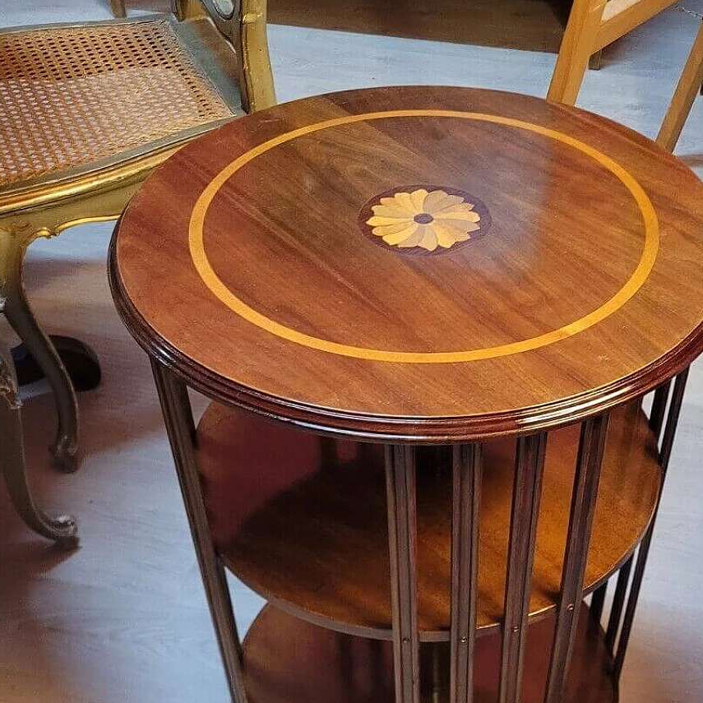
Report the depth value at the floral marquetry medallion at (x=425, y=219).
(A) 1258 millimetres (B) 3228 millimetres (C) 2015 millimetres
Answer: A
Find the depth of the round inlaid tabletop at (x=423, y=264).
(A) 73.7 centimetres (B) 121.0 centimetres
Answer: B
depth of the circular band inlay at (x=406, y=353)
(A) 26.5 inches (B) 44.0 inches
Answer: B
